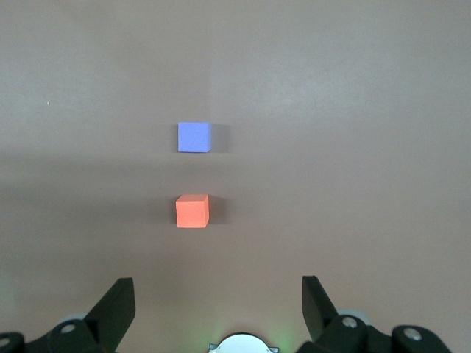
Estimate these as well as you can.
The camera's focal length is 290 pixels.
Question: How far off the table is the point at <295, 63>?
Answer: 0.0 centimetres

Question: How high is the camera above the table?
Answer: 64.3 centimetres

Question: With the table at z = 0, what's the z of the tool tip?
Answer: 49.5 centimetres

